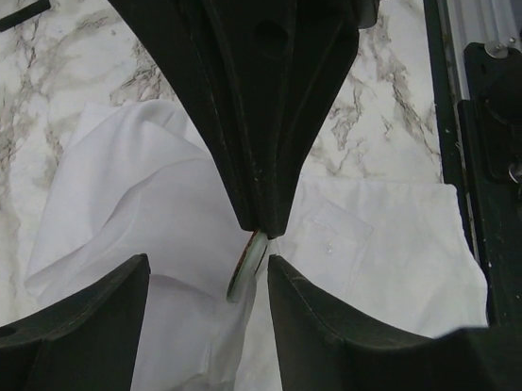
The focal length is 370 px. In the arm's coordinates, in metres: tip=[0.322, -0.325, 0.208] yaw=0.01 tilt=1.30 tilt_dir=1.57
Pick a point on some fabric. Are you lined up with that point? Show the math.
Fabric: at (210, 341)
Where the gripper would land if lowered vertically: (205, 285)
Offset right in the image ~ 0.003 m
Offset up in the image ~ -0.029 m
Image right, in the arm's axes = (cos(yaw), sin(yaw)) = (cos(0.01), sin(0.01)) = (1.000, 0.010)
Image up, in the arm's axes = (-sin(yaw), cos(yaw)) = (-0.010, 1.000)
Move = offset right * image right + offset up * image up = 0.003 * (1.000, 0.010) + (-0.029) * (-0.010, 1.000) = (0.003, -0.029) m
Target = tip + move = (0.322, -0.325) + (0.003, -0.029) = (0.325, -0.354) m
Distance to move = sqrt(0.003**2 + (-0.029)**2) = 0.029 m
Lined up (within 0.02 m)? 0.029 >= 0.02, so no
